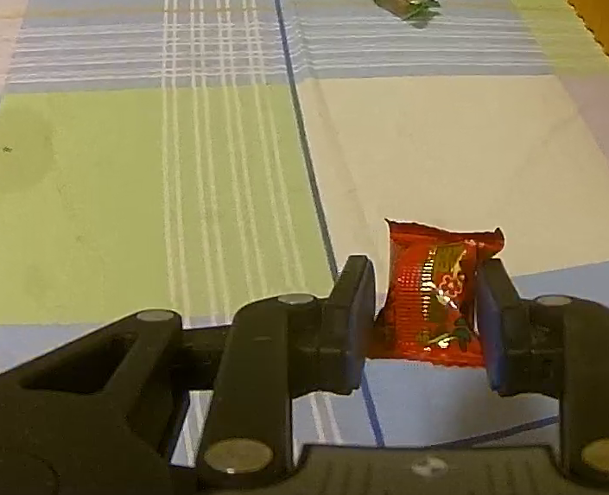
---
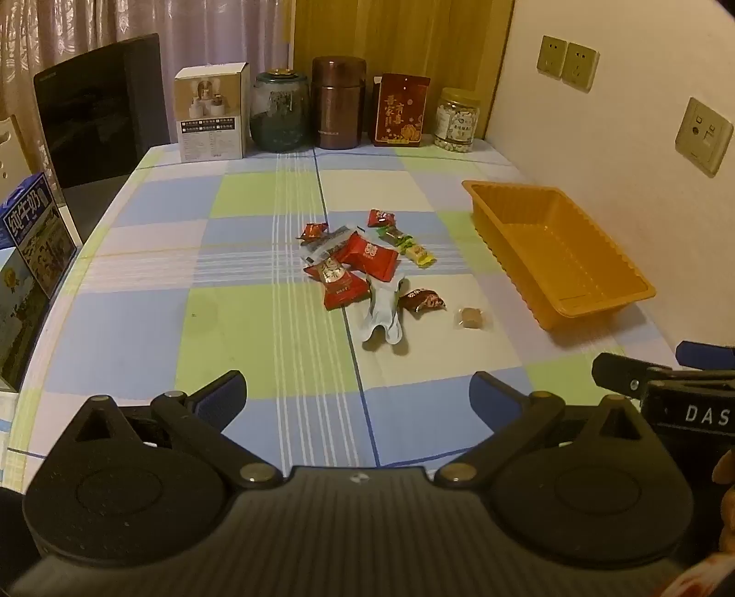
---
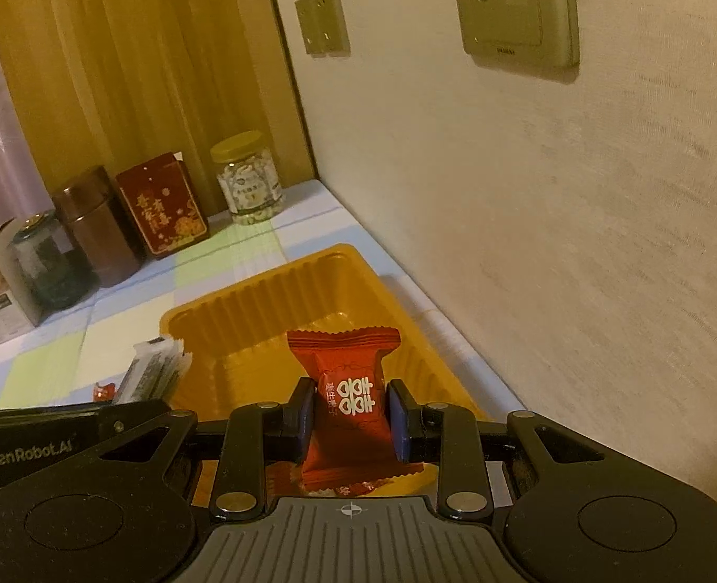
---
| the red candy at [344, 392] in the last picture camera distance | 0.13 metres |
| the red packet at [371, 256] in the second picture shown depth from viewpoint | 0.40 metres |
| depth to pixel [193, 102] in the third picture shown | 0.58 metres |
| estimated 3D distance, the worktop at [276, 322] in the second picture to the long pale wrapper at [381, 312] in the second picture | 0.11 metres |
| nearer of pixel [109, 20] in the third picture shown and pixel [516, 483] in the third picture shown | Pixel [516, 483] in the third picture shown |
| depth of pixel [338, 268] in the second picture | 0.37 metres |
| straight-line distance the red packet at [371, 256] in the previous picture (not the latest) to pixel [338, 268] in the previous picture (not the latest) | 0.05 metres |
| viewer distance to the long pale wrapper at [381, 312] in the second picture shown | 0.34 metres |
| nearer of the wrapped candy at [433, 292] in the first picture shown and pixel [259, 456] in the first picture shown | Pixel [259, 456] in the first picture shown |
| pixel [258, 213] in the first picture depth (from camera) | 0.32 metres |
